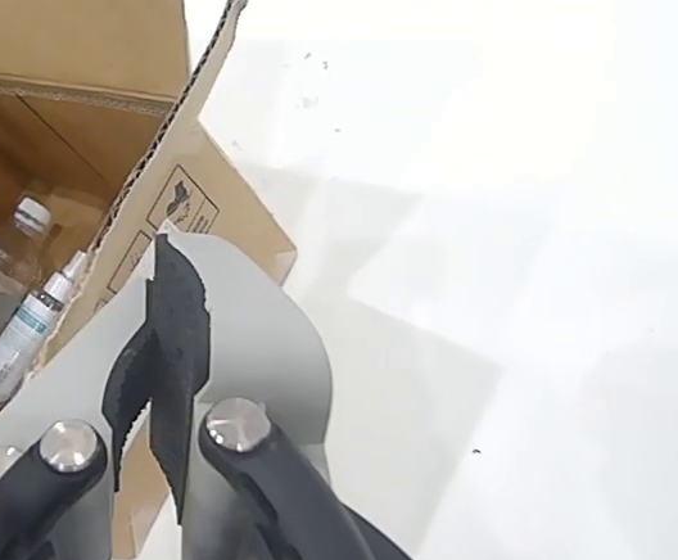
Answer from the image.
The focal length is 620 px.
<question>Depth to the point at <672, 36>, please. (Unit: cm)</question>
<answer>About 41.8 cm.</answer>
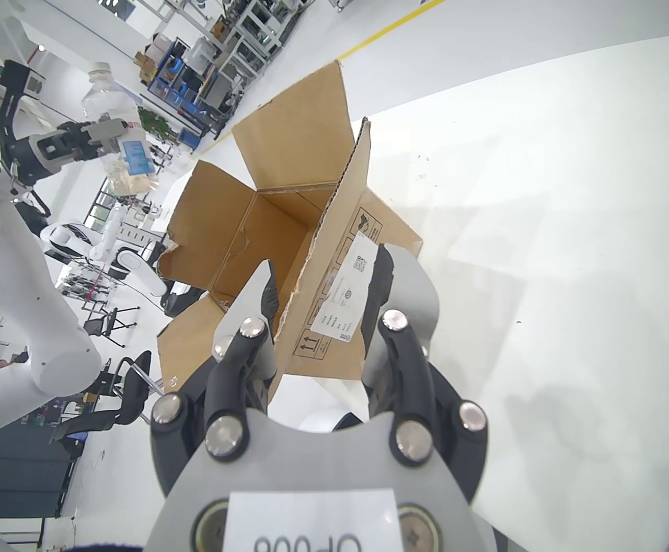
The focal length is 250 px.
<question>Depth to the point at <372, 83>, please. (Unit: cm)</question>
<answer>About 179.0 cm.</answer>
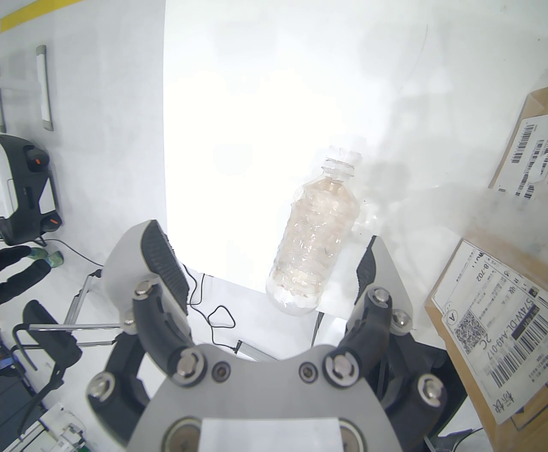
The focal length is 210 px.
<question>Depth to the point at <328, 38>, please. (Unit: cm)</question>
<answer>About 18.6 cm.</answer>
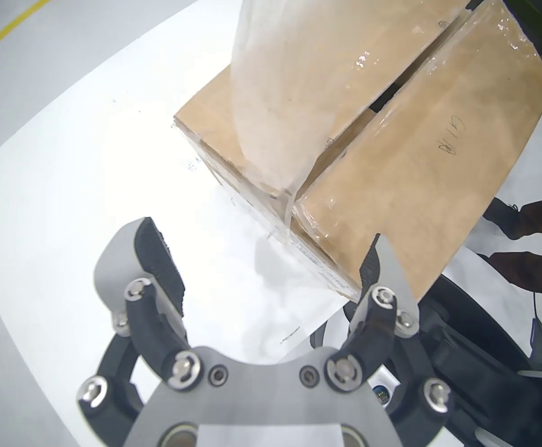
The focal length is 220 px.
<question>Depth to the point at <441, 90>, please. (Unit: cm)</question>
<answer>About 18.1 cm.</answer>
